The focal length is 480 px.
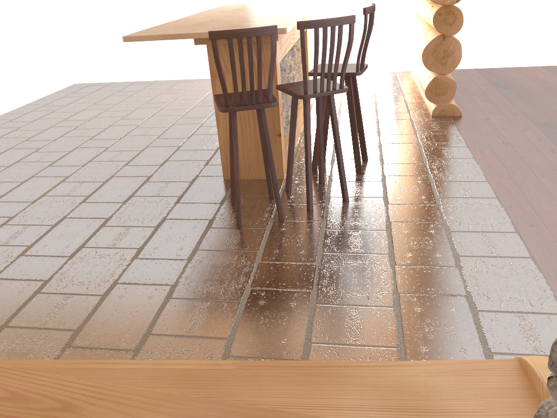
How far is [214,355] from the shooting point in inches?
89.9

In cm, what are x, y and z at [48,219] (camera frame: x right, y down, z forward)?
(-178, 8, 373)

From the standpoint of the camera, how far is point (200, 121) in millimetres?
5931

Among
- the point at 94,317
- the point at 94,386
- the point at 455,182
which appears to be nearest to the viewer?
the point at 94,386

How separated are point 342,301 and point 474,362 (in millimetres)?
827

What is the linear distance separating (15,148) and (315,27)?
4.07 meters

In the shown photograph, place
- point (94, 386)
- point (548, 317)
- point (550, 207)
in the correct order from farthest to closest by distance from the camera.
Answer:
point (550, 207) > point (548, 317) > point (94, 386)

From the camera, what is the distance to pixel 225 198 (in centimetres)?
386

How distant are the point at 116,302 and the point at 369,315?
4.58 feet

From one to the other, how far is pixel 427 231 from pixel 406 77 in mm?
4808

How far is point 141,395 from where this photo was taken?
5.00ft

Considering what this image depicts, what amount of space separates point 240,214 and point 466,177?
1901 millimetres

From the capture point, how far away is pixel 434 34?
5241mm

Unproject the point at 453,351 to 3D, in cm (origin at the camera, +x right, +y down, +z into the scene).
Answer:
(80, 65, 220)

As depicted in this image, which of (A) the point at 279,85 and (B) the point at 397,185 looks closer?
(A) the point at 279,85

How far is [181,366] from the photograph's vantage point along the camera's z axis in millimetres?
1963

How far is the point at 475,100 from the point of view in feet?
19.5

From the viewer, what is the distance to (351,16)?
3.06 meters

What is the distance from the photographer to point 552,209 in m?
3.34

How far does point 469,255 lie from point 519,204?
2.79 feet

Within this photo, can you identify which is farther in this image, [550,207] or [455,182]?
[455,182]

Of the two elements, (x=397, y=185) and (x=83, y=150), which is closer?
(x=397, y=185)

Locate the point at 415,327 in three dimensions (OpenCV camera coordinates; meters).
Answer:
(0.67, 0.58, 2.37)
